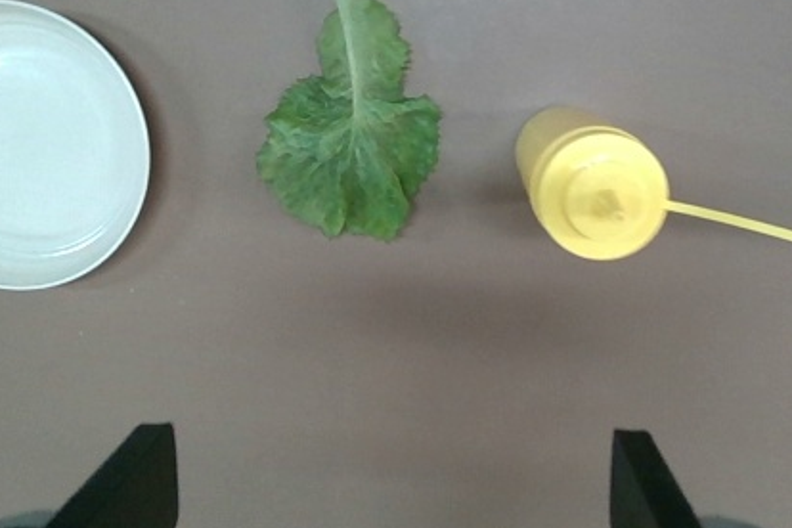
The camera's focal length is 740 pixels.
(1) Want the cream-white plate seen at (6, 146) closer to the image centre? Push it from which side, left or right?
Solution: left
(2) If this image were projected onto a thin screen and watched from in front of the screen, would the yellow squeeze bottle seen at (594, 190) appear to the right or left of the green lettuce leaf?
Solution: right
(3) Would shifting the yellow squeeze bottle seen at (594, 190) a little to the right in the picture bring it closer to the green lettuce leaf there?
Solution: no
